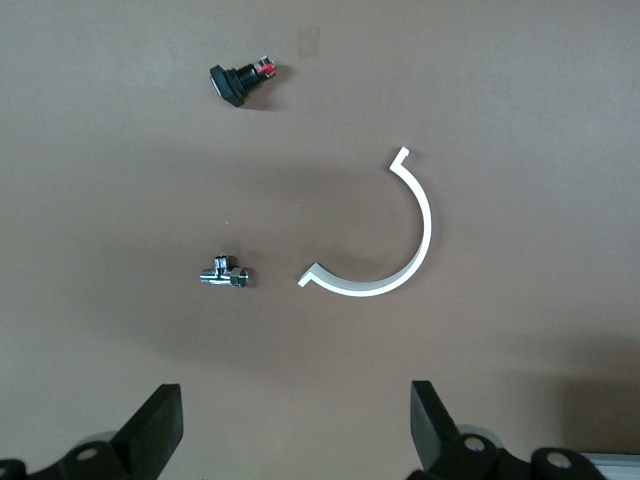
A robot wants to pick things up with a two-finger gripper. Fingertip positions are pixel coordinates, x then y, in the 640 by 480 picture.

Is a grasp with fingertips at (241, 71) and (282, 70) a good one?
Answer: No

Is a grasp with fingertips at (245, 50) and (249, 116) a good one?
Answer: Yes

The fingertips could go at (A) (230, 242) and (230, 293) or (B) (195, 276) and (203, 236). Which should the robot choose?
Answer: A

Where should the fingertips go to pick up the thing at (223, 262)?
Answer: [[225, 246], [226, 288]]

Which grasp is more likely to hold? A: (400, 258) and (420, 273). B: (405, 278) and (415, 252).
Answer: A

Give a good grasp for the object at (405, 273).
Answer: [[398, 256], [421, 274]]

